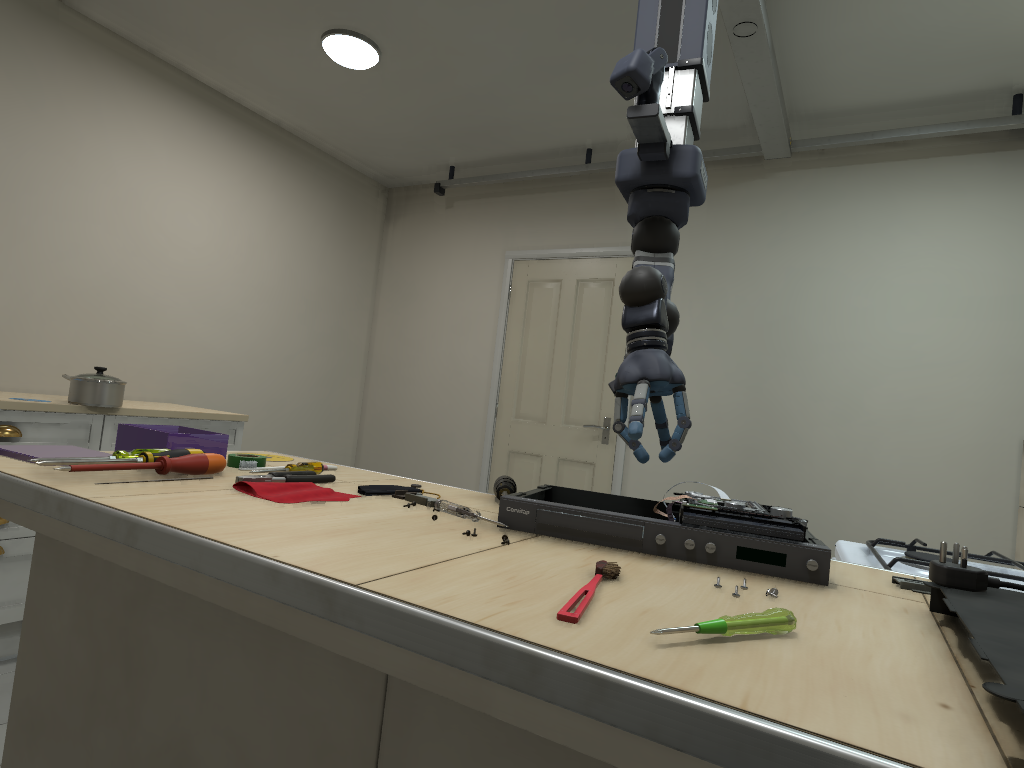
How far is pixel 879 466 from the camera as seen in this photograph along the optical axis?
107.63 inches

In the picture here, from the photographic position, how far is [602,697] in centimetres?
35.2

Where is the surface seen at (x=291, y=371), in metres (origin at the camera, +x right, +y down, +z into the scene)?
(-1.356, -0.077, 3.729)

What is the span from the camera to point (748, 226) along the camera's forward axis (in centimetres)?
311.3

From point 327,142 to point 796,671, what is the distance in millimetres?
3905

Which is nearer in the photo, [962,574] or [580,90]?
[962,574]

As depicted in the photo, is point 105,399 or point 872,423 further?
point 872,423

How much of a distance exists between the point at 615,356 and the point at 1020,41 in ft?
6.703

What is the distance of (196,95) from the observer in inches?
121.44

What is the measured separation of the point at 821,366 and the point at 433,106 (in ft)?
7.567

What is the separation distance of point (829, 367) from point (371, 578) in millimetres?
2889

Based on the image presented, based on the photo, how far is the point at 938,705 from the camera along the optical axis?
361 millimetres

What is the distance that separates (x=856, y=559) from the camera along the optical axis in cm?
110.3

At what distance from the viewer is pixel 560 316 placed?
3590 millimetres

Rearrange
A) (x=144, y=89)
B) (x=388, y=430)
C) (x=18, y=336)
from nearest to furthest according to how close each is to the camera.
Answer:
(x=18, y=336) < (x=144, y=89) < (x=388, y=430)

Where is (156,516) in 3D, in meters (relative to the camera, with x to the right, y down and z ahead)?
(-0.361, 0.134, 0.615)

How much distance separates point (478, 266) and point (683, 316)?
1376 millimetres

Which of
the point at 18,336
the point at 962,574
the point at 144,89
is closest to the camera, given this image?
the point at 962,574

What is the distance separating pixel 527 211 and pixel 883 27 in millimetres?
2036

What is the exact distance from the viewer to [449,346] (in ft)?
12.990

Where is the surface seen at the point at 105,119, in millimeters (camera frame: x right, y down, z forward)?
(-1831, -1191, 2730)

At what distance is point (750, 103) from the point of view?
2461 mm

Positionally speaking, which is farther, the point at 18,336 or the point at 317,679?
the point at 18,336
